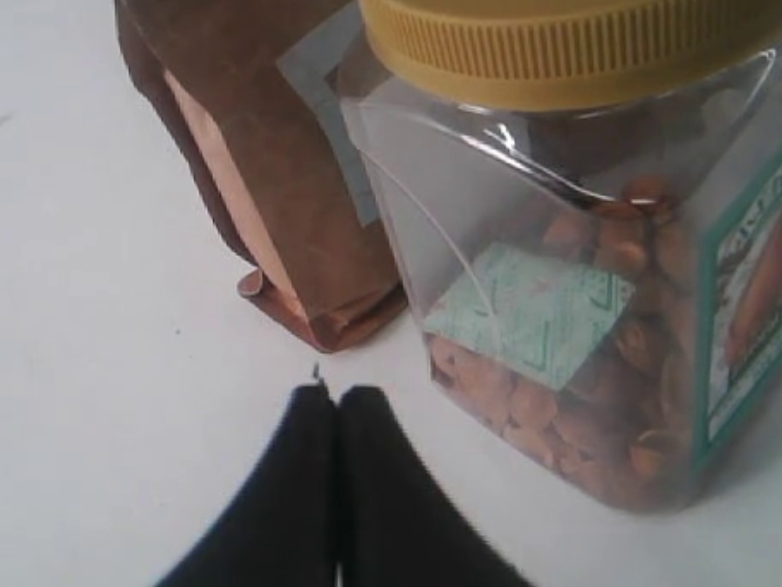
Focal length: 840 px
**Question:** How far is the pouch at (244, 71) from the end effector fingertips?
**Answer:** 14.4 cm, roughly.

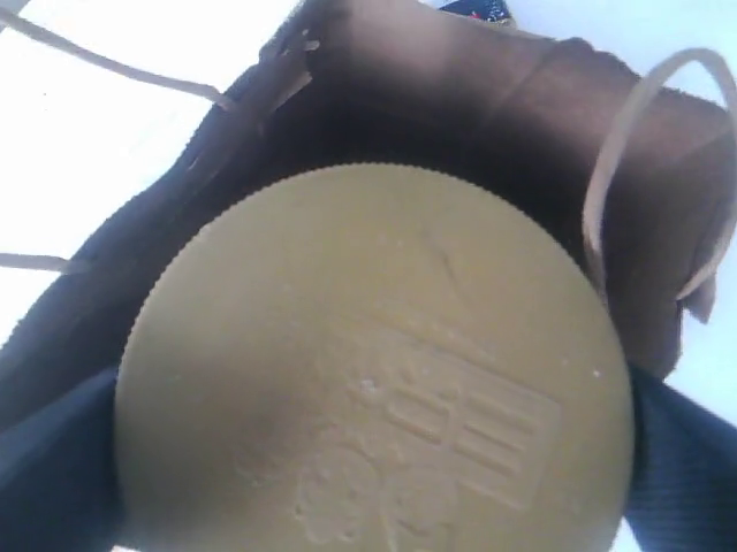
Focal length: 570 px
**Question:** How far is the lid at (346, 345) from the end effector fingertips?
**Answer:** 2.9 cm, roughly.

